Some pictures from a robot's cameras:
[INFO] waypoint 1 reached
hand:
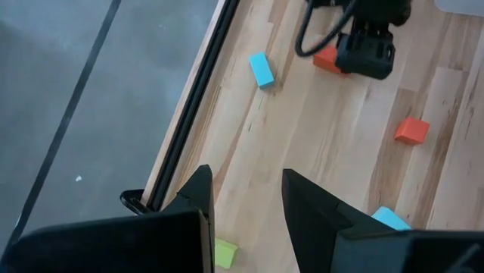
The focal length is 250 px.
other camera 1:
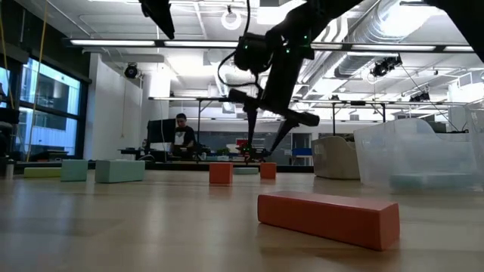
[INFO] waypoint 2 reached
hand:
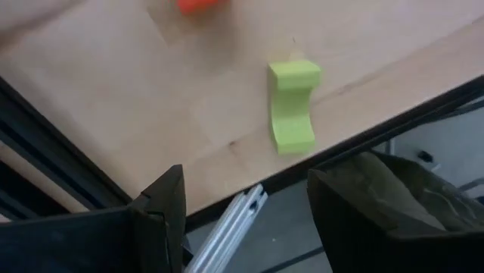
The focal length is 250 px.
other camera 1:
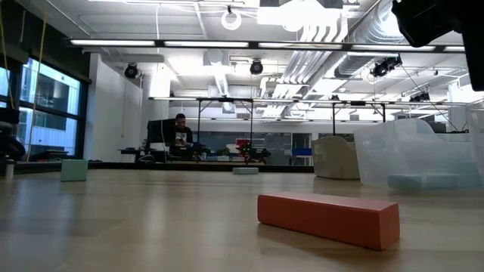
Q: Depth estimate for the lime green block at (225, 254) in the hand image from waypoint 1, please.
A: Around 14.9 inches.
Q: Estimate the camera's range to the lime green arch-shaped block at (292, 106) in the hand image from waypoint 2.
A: Around 7.1 inches.
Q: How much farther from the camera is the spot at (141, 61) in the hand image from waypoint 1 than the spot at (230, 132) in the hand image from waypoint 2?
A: 55.2 inches.
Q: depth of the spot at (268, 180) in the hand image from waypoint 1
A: Around 15.9 inches.
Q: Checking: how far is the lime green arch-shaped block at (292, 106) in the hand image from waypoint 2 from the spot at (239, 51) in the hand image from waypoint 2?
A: Around 2.2 inches.
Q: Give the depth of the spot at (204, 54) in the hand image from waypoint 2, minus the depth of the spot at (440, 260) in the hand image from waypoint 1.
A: 4.8 inches.
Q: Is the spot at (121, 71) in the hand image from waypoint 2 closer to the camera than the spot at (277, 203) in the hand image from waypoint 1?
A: Yes.
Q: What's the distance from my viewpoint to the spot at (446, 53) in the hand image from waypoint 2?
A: Around 7.1 inches.
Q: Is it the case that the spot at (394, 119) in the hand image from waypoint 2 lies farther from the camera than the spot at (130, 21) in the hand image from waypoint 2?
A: Yes.
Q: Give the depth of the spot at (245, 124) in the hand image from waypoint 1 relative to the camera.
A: Around 17.0 inches.
